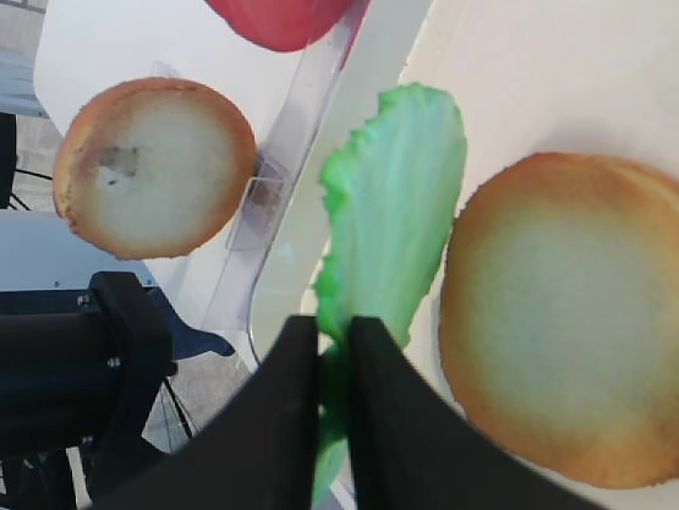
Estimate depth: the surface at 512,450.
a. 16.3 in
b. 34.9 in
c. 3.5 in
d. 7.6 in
d. 7.6 in
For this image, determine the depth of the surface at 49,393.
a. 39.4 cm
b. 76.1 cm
a. 39.4 cm
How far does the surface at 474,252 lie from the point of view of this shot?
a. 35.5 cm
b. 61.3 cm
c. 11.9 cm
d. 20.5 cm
d. 20.5 cm
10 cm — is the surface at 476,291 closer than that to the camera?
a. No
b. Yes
a. No
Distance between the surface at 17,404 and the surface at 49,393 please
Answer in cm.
1.9 cm
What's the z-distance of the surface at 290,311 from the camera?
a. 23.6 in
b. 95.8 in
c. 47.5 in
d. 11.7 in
d. 11.7 in
